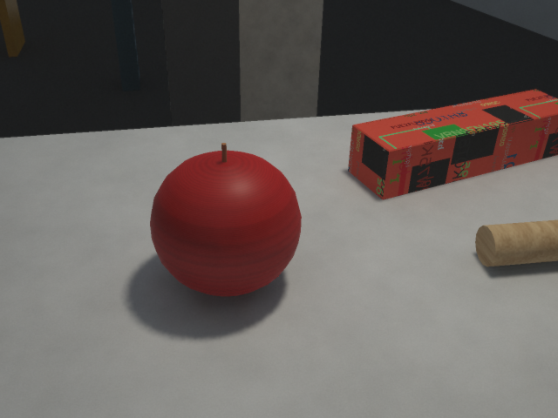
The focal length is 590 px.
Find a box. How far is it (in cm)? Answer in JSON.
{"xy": [453, 142], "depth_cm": 42.1}
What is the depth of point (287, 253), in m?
0.305
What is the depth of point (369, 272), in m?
0.349
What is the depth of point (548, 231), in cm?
34.7
